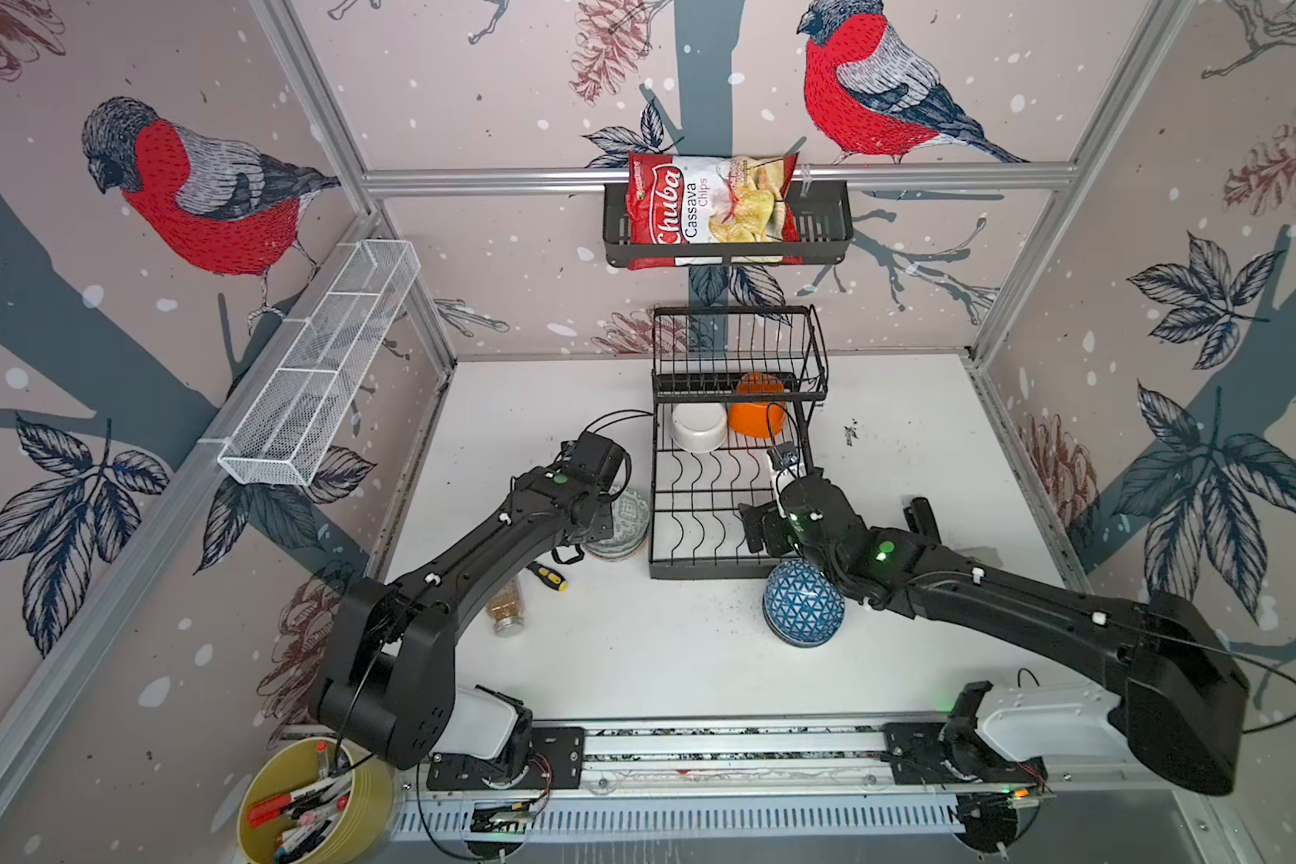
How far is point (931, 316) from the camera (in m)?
1.210
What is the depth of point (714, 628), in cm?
86.3
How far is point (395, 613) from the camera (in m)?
0.459
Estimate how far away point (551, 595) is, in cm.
89.4
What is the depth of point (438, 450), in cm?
108.9
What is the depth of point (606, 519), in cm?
80.0
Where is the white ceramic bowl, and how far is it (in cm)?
(693, 426), 102.2 cm
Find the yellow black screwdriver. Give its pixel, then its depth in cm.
(547, 575), 89.4 cm
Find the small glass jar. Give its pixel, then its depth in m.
(505, 608), 0.837 m
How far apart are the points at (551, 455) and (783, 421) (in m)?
0.450
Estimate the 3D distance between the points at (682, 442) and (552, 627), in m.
0.381
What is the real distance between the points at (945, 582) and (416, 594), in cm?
47.4
